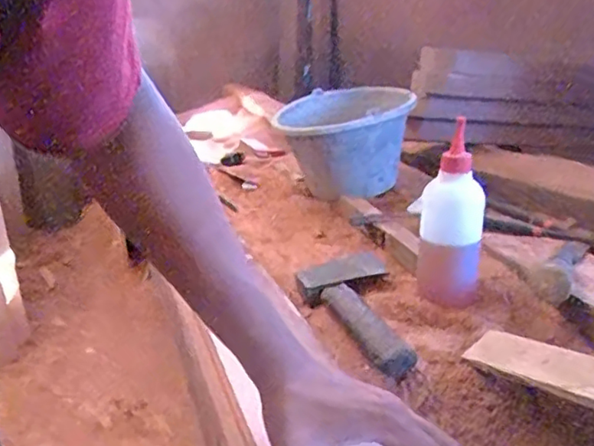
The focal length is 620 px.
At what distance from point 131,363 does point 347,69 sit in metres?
1.396

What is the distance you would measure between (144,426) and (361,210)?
1139mm

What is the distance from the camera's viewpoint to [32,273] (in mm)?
2433

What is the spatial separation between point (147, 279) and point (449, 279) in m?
1.676

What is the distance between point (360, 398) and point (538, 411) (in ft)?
0.895

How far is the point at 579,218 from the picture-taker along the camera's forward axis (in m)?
1.016

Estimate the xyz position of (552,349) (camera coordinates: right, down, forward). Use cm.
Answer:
(24.9, 12.4, 61.4)

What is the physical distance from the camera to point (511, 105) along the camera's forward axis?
1.196 m

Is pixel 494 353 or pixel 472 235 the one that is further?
pixel 472 235

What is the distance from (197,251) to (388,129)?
2.756ft

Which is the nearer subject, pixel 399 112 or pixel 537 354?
pixel 537 354

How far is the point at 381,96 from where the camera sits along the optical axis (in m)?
1.276

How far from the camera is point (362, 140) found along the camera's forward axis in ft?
3.921

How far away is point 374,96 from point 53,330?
1.603 meters

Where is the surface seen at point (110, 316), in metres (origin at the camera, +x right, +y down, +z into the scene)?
(-0.696, 0.347, 2.269)

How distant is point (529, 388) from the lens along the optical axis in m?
0.598

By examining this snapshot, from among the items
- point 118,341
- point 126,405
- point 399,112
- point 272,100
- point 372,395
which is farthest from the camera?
point 272,100

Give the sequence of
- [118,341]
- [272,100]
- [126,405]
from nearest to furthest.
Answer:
1. [126,405]
2. [118,341]
3. [272,100]

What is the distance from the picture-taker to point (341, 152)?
1231 millimetres

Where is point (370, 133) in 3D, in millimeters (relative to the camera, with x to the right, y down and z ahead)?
(139, -171, 1188)

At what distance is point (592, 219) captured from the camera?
0.999m

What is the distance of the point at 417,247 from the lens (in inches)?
33.66

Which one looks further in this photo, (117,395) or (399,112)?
(117,395)
